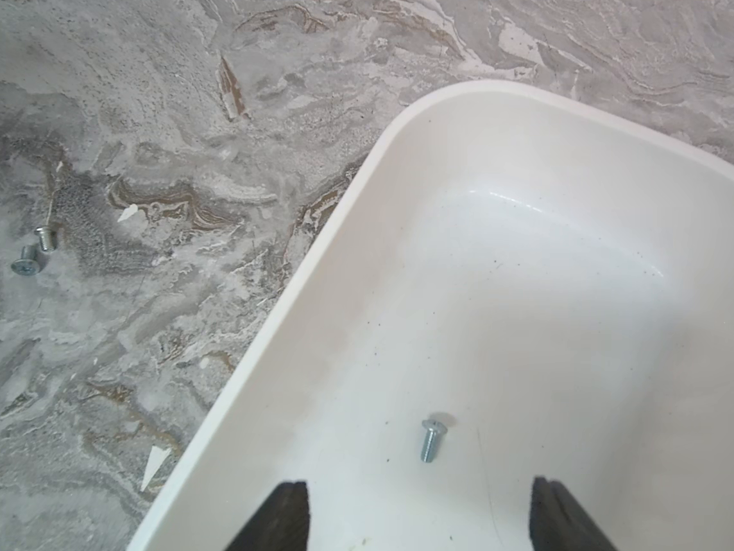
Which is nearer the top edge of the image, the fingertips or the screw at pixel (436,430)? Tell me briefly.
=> The screw at pixel (436,430) is closer to the top edge than the fingertips.
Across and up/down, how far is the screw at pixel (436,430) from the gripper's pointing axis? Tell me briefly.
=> Move 5 millimeters right and 66 millimeters down.
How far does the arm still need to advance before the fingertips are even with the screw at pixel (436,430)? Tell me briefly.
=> 80 millimeters.
